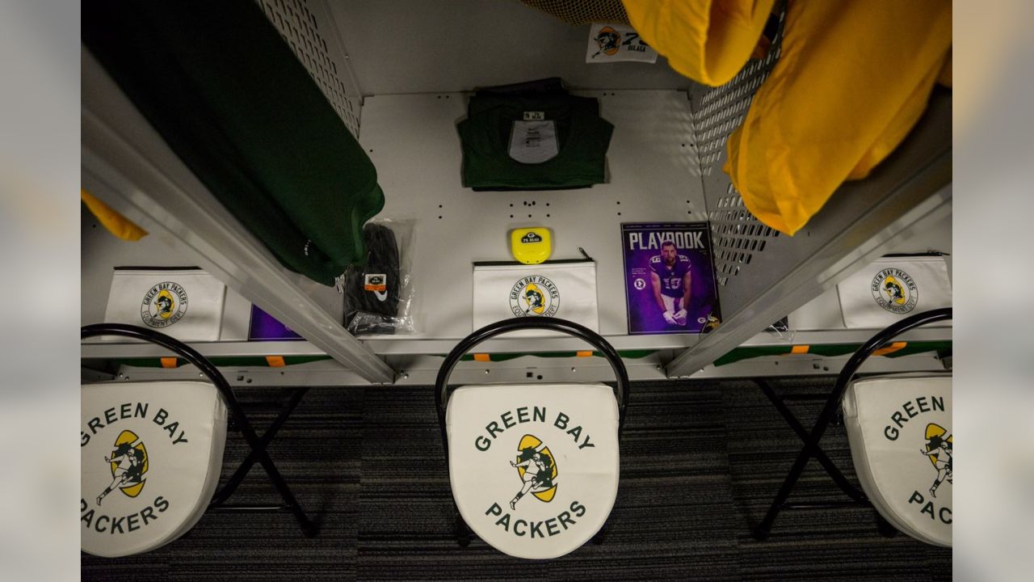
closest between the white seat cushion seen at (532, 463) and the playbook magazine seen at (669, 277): The white seat cushion.
